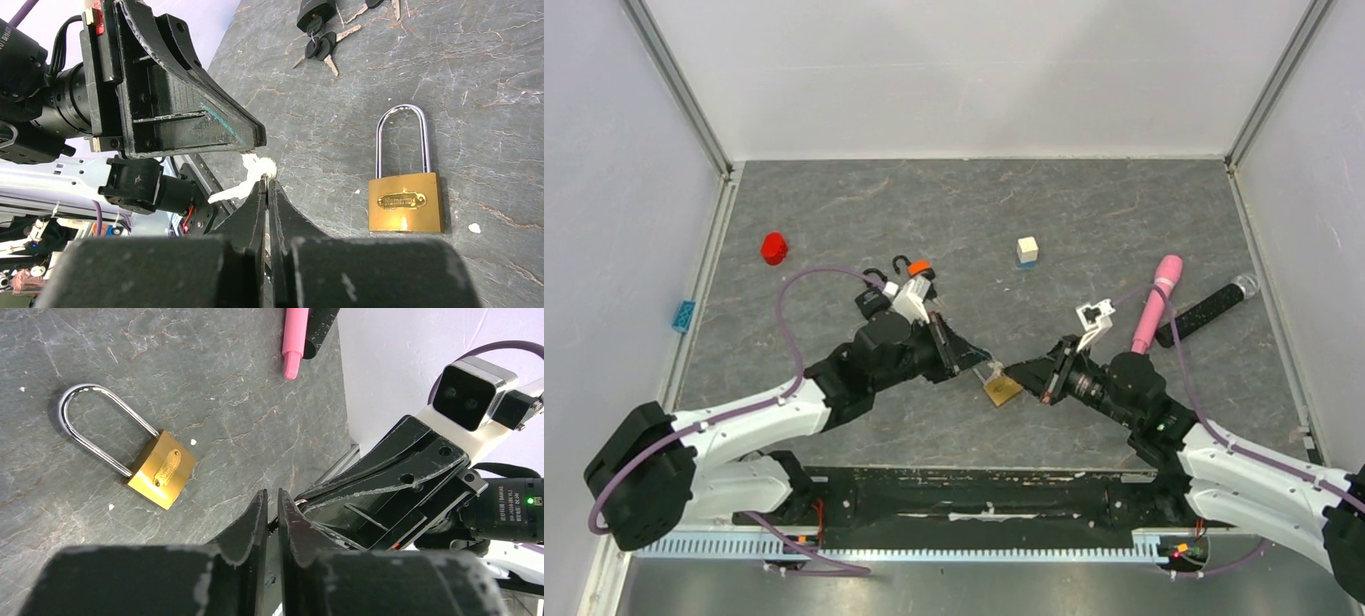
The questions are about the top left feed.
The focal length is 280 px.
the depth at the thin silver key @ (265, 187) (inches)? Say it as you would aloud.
five inches

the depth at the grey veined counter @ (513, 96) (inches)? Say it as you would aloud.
eight inches

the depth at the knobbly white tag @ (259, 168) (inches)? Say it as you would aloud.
six inches

